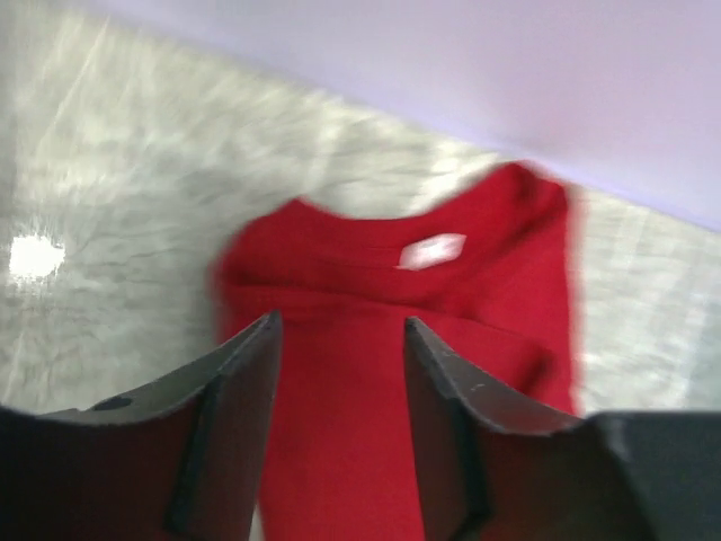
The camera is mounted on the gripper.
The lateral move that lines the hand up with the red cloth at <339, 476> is 0.4 cm left.
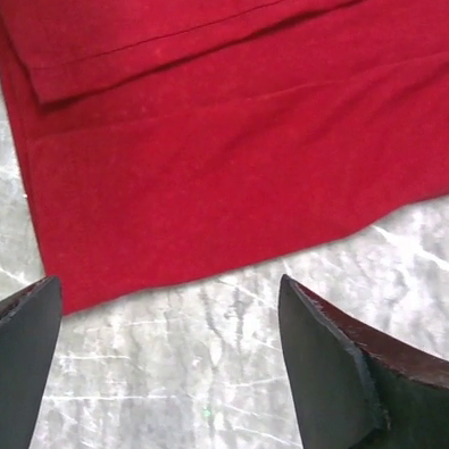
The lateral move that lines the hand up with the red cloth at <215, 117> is 2.4 cm right.
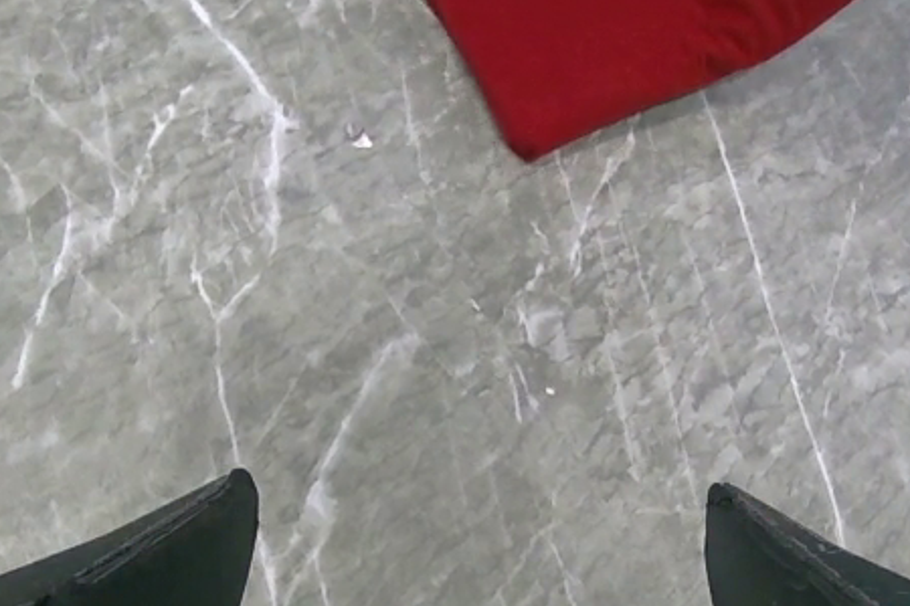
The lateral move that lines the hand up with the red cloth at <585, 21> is 4.4 cm right.
